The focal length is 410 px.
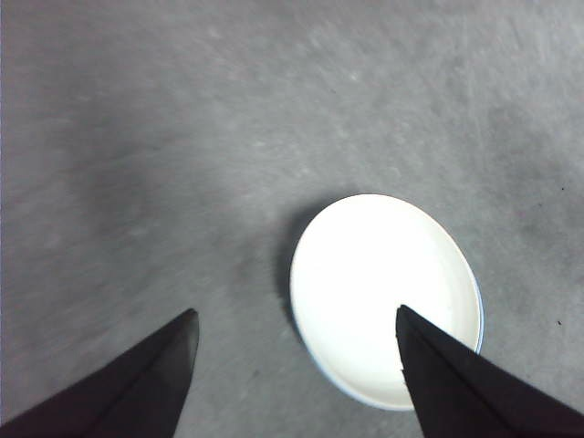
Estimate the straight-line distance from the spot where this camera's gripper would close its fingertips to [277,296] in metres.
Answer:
0.279

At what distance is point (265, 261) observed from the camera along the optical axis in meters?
0.408

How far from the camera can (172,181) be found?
16.32 inches

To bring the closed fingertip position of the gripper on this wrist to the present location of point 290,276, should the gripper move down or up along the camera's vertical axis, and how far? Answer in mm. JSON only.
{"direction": "down", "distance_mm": 24}

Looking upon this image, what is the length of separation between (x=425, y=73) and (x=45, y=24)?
18.23 inches

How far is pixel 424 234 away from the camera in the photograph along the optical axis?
0.453 metres

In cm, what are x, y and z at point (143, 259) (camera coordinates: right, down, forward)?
(-14.1, 3.7, 37.8)

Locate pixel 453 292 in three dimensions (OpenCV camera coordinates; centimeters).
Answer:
(16.3, 7.7, 43.7)

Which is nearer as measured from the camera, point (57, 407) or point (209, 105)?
point (57, 407)

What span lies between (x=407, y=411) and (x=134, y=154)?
0.361 meters

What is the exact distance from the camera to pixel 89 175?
15.55 inches

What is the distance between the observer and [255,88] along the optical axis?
48.5cm

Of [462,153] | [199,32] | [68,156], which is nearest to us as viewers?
[68,156]

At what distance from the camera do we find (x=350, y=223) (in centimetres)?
43.9

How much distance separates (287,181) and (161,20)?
0.244 metres

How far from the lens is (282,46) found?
0.520 meters

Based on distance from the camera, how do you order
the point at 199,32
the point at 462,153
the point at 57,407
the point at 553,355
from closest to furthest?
the point at 57,407 → the point at 553,355 → the point at 199,32 → the point at 462,153

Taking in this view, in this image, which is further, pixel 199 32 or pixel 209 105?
pixel 199 32

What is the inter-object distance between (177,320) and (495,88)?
614 mm

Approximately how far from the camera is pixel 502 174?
535mm

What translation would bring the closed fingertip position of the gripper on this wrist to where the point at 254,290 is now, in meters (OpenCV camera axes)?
(-0.043, 0.038, 0.270)

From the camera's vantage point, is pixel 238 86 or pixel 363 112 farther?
pixel 363 112

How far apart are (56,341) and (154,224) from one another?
125mm

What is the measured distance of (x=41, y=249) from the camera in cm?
35.9

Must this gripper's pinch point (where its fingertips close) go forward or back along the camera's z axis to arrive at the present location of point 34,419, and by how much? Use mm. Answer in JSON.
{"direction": "back", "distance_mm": 52}

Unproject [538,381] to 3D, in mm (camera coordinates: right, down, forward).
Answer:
(251, 170, 435)
